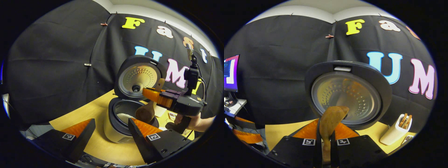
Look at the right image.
**Question:** Between pixel 339,134 and pixel 346,79, which is further from where the shot was taken?
**Answer:** pixel 346,79

**Question:** Which one is farther, camera-wise: pixel 366,135 or pixel 276,54?
**Answer:** pixel 276,54

**Question:** Checking: how far is pixel 293,100 from my camera right now (centimetres)? Round it. Say it as you would aloud.
**Answer:** seventy-five centimetres

